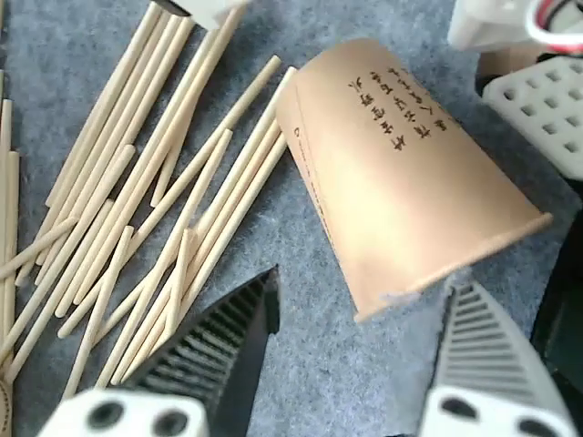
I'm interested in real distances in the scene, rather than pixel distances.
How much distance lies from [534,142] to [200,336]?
5.89 inches

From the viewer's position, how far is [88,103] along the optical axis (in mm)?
219

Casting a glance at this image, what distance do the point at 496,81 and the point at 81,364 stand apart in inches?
9.81

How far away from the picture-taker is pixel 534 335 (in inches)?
7.23

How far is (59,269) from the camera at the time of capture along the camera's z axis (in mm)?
225

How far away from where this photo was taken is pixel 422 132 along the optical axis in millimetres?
115

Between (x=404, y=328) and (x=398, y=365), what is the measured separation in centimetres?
1.9

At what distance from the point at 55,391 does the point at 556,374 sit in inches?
10.29

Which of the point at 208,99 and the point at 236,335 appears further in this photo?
the point at 208,99

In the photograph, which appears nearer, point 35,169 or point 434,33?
point 434,33

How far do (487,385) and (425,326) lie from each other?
120mm

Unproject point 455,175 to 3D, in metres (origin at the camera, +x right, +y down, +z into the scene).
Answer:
(0.044, -0.012, 0.111)

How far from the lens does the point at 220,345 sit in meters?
0.097

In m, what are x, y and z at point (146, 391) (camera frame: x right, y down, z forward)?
(-0.029, 0.034, 0.082)

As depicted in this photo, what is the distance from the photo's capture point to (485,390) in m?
0.078

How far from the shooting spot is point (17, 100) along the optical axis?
22.9 cm

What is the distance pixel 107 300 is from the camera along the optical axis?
220 mm

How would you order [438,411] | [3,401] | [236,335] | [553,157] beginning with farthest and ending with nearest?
1. [3,401]
2. [553,157]
3. [236,335]
4. [438,411]

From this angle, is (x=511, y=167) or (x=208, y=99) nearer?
(x=511, y=167)

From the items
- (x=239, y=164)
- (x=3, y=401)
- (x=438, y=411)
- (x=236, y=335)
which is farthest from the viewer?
(x=3, y=401)

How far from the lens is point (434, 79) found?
7.13 inches

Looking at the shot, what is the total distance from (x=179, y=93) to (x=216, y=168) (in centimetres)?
4.0

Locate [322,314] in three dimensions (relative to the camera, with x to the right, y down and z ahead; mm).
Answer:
(16, 48, 204)
